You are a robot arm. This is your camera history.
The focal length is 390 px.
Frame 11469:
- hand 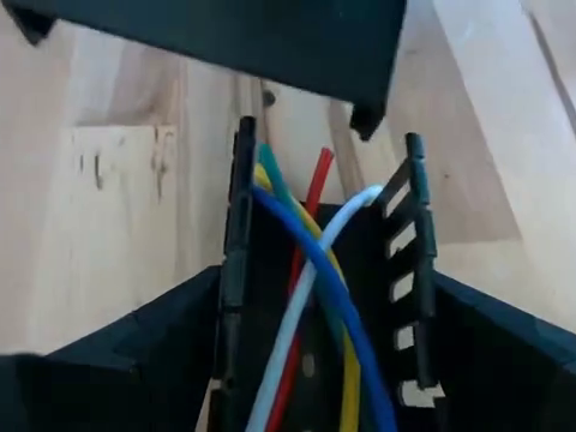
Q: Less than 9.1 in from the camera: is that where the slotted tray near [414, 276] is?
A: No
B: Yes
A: B
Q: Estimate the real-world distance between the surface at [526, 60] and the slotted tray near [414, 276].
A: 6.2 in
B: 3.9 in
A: A
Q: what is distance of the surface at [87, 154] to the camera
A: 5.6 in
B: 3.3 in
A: A
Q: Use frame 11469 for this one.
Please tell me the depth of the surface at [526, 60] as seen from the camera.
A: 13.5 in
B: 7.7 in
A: B
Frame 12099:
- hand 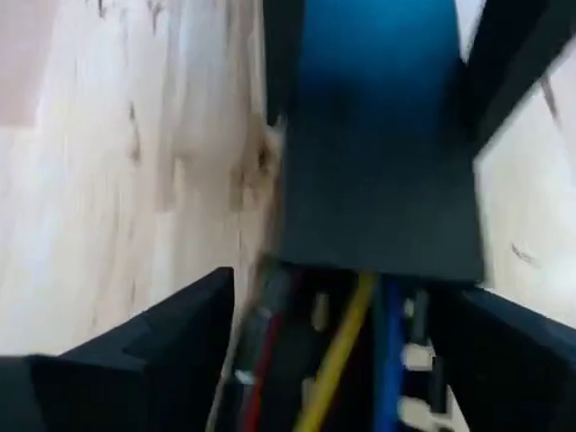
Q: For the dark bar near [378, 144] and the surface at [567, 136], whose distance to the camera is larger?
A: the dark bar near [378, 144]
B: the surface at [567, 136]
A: B
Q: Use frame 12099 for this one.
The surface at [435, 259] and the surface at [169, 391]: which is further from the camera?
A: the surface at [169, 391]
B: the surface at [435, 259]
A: B
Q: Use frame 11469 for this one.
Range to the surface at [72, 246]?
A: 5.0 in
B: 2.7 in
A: A
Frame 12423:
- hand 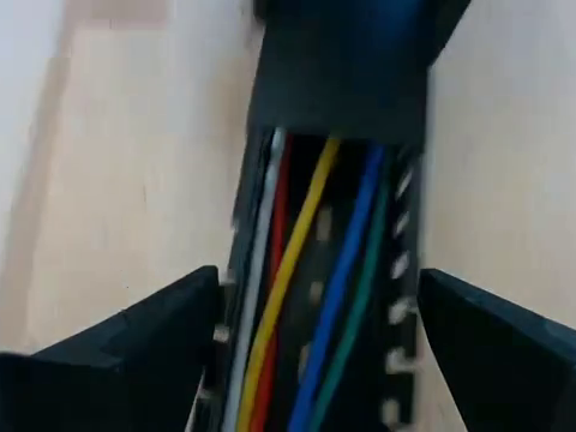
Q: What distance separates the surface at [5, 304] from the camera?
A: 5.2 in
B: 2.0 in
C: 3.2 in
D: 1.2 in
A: A
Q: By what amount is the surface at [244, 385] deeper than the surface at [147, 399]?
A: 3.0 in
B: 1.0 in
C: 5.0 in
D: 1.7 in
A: D
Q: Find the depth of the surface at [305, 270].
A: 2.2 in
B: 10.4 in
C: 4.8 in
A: C
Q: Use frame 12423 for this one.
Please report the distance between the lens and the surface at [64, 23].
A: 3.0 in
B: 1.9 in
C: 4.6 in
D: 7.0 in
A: D
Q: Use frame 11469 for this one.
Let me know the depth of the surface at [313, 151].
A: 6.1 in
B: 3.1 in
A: A
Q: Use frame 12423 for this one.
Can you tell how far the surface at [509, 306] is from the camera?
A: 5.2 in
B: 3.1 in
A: B
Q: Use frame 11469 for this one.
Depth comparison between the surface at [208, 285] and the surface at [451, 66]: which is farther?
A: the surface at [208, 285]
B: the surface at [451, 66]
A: B
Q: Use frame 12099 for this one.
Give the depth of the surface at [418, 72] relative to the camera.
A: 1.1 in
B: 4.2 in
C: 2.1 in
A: B
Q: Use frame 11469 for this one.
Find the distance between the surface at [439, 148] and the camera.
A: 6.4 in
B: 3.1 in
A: A
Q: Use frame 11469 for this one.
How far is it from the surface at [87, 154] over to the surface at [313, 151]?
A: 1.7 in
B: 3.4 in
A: B
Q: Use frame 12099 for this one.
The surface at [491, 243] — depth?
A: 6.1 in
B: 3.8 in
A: A
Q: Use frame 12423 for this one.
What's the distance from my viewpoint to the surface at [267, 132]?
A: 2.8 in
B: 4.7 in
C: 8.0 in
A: B
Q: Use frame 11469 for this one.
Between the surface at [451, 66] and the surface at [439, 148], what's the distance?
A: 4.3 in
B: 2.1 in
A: B
